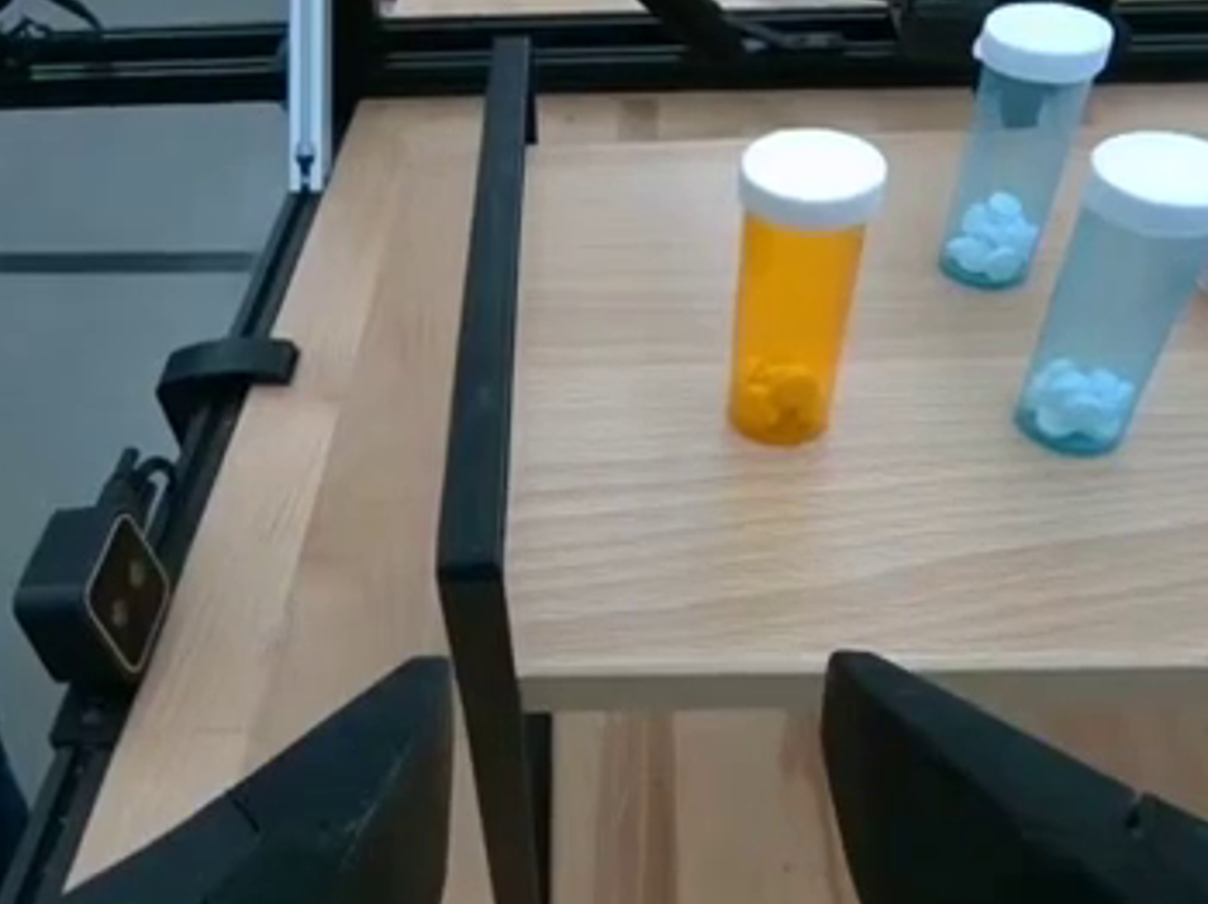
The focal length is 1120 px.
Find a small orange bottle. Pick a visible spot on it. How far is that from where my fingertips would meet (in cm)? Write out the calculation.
Where the fingertips would meet: at (640, 695), depth ≈ 10.9 cm
Small orange bottle: at (812, 170), depth ≈ 20.4 cm
Forward = object depth - fingertip depth = 20.4 - 10.9 = 9.5 cm
Right of the fingertips ≈ 4.1 cm
Down from the fingertips ≈ -8.0 cm
Straight-line distance = √(forward² + right² + down²) = √(9.5² + 4.1² + (-8.0)²) = 13.1 cm
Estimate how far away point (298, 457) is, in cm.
45.9
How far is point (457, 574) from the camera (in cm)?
18.0
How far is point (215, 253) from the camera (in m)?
2.042
